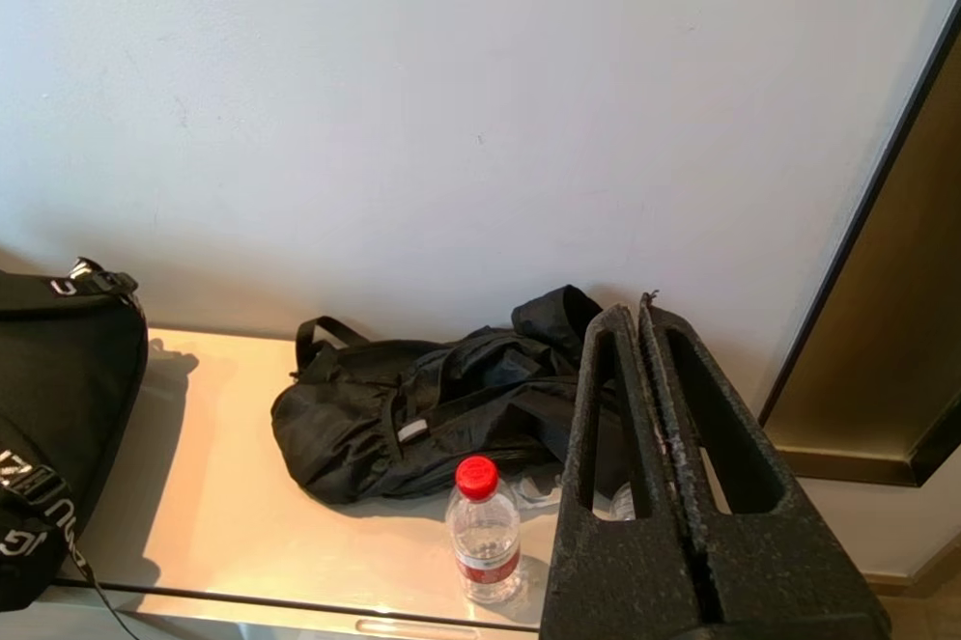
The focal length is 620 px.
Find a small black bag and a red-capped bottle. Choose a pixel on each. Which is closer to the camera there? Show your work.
Small black bag: at (39, 339), depth ≈ 59.7 cm
Red-capped bottle: at (481, 517), depth ≈ 49.4 cm
Depths: 49.4 < 59.7
Closer: red-capped bottle
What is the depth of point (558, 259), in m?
0.69
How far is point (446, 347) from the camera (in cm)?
72.6
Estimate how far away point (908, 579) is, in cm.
141.1
